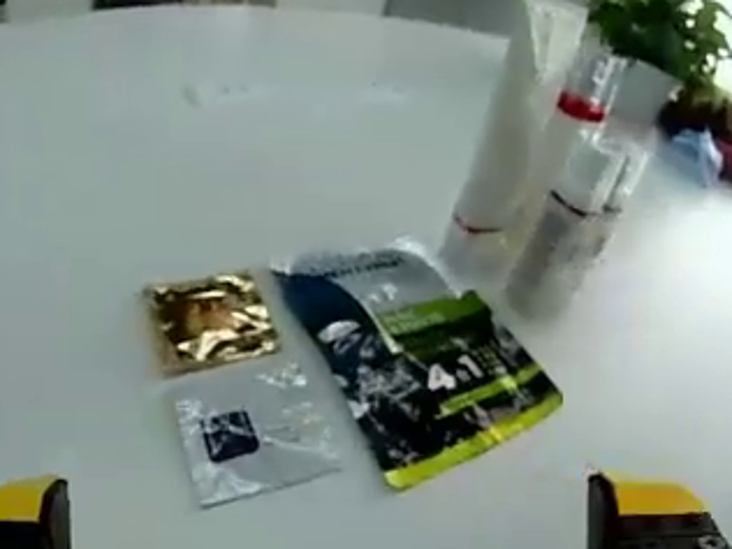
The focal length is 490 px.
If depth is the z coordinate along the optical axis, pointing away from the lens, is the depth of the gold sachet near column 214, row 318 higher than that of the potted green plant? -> no
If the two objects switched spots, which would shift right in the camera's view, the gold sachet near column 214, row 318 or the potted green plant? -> the gold sachet
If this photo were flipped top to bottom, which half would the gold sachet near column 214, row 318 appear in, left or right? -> left
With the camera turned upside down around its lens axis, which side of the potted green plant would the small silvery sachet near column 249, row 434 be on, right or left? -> right
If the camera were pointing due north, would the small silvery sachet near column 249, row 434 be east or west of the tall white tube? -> west
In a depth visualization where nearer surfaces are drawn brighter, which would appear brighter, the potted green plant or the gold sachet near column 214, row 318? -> the gold sachet
